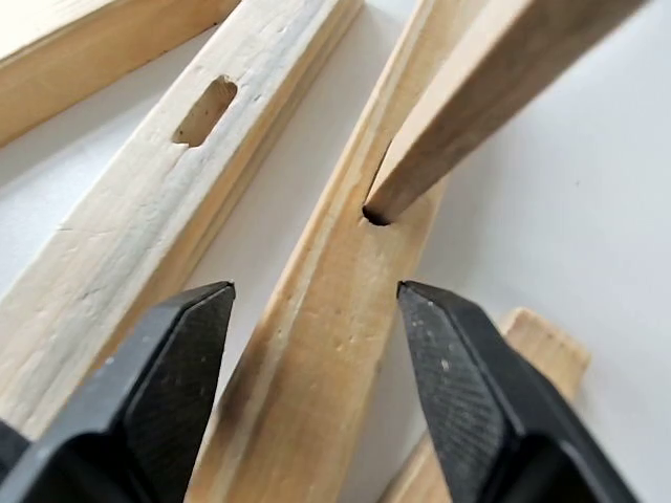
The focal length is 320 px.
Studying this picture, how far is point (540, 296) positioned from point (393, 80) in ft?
0.32

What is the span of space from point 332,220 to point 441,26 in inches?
3.90

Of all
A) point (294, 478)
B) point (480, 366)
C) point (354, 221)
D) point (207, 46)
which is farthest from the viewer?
point (207, 46)

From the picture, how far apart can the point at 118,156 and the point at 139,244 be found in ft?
0.12

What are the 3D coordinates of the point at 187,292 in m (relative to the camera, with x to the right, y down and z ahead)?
(-0.036, 0.006, 0.084)

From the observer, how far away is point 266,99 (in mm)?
123

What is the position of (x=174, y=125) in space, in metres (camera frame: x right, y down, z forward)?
(-0.055, -0.053, 0.117)

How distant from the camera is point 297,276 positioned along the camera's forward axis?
0.10 meters

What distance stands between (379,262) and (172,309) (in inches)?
2.39

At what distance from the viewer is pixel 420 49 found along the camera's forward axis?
0.412 ft

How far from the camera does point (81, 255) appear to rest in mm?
99

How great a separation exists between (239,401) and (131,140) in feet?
0.32

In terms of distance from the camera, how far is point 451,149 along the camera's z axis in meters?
0.07

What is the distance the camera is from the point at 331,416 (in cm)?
8.6

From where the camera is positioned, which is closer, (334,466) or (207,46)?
(334,466)

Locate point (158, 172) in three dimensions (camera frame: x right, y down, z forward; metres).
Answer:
(-0.057, -0.034, 0.110)

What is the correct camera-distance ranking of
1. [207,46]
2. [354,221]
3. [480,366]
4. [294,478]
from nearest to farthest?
[480,366] → [294,478] → [354,221] → [207,46]

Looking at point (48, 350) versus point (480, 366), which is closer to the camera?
point (480, 366)

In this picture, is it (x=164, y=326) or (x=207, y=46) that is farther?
(x=207, y=46)

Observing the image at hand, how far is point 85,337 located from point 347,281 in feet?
0.25

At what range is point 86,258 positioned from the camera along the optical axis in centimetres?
9.8

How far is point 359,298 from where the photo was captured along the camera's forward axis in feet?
0.32

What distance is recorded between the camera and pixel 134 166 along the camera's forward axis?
0.11m
